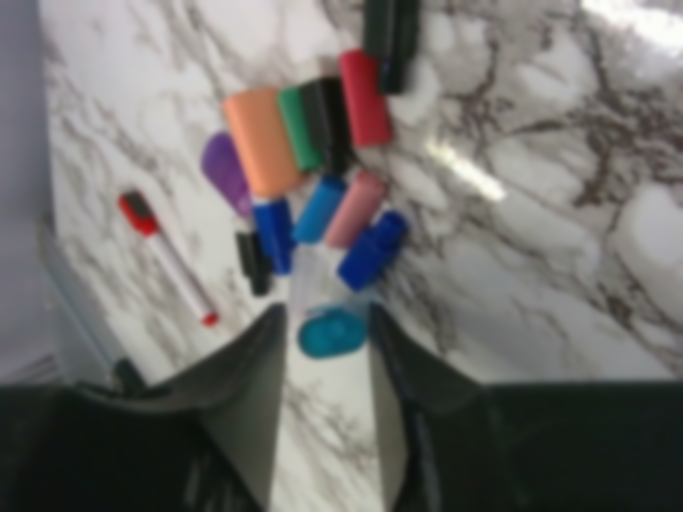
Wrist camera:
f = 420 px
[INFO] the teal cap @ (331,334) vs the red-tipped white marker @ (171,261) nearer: the teal cap
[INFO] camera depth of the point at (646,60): 9.4 cm
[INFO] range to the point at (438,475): 5.6 cm
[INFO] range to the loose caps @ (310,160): 15.7 cm
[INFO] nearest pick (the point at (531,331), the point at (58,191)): the point at (531,331)
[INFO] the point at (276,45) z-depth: 16.3 cm
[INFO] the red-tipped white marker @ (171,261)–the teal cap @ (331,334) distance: 16.4 cm
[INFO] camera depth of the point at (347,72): 13.3 cm
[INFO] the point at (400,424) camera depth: 6.6 cm
